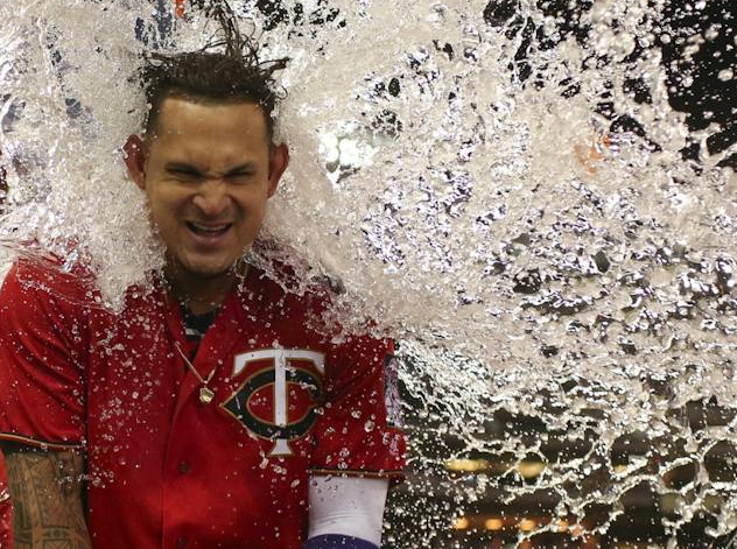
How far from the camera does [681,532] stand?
22967 millimetres

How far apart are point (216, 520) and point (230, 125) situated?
71 cm

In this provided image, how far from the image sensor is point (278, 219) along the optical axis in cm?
278

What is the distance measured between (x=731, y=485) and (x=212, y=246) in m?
1.97

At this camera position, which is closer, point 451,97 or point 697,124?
point 451,97

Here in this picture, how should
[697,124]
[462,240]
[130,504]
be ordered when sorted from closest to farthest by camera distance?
[130,504]
[462,240]
[697,124]

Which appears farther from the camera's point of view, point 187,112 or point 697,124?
point 697,124

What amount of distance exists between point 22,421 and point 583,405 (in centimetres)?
207

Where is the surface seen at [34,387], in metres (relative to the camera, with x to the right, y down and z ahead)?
(-0.61, 0.21, 2.52)

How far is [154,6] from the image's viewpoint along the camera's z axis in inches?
122

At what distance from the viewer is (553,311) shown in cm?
382

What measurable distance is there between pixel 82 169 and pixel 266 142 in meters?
0.44

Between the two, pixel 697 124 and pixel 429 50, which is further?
pixel 697 124

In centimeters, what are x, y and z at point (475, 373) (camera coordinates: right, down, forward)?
(29, 27, 392)

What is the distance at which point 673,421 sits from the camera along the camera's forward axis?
13.0ft

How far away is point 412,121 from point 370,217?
471 millimetres

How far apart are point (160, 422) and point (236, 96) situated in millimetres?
616

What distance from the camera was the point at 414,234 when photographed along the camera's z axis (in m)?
3.22

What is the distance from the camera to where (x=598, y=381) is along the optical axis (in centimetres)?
410

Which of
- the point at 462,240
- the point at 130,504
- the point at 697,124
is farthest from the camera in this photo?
the point at 697,124

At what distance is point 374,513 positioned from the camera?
8.56ft

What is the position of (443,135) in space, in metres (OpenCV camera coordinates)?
(0.18, -0.33, 3.47)

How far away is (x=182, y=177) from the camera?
253cm
